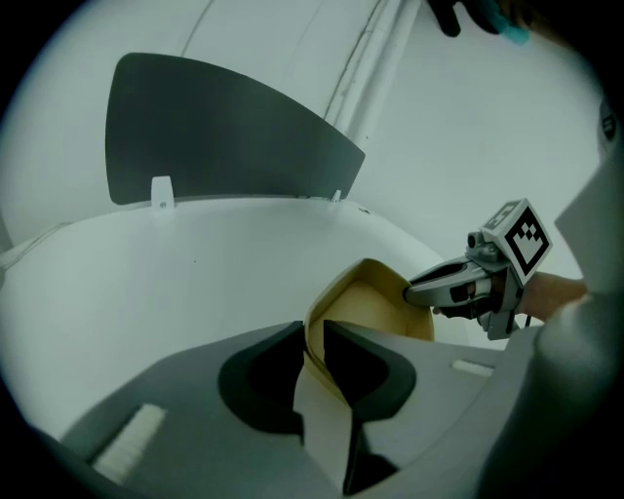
Q1. Measure how much further back the spot at pixel <341, 210> is relative to the spot at pixel <251, 128>. In centimeters, please.
A1. About 33.6 centimetres.

Q2. How far away from the viewer does the dark panel at <214, 137> sit? In centimeters, please.
A2. The depth is 19.7 centimetres.

Q3. For my depth test, please say which of the spot at pixel <333, 131> and the container at <375, 302> is the farther object.
A3. The more distant is the spot at pixel <333, 131>.

Q4. Distance of the spot at pixel <368, 225> from the lens? In centimeters, please.
A4. 53.1 centimetres from the camera.

Q5. distance from the dark panel at <214, 137> to the container at <375, 302>? In centimeters, please.
A5. The distance is about 37.3 centimetres.

Q6. The spot at pixel <253, 245> from the spot at pixel <312, 175>, distance? In centimeters, please.
A6. 34.9 centimetres or so.

Q7. Which is more close to camera, the spot at pixel <312, 175> or the spot at pixel <221, 136>?
A7. It looks like the spot at pixel <221, 136> is nearer.

